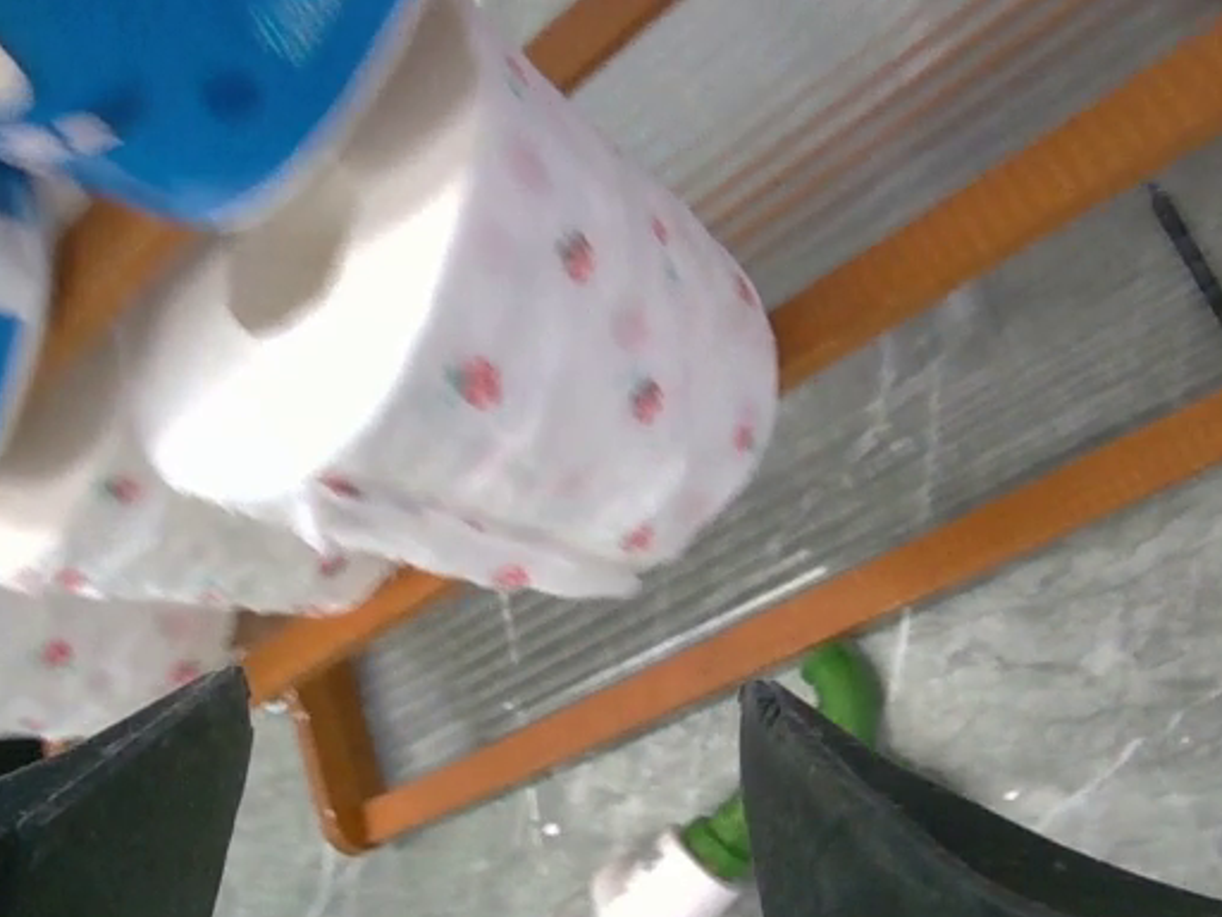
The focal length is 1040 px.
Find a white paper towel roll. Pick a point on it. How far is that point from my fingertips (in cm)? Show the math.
Where the fingertips would meet: pixel (487, 696), depth ~ 14.9 cm
White paper towel roll: pixel (461, 357), depth ~ 18.8 cm
Forward = object depth - fingertip depth = 18.8 - 14.9 = 3.9 cm
Right of the fingertips ~ -0.6 cm
Down from the fingertips ~ -5.7 cm
Distance = sqrt(forward**2 + right**2 + down**2) = sqrt(3.9**2 + (-0.6)**2 + (-5.7)**2) = 6.9 cm
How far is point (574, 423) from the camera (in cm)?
21.3
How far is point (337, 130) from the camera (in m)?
0.17
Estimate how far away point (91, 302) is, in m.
0.22
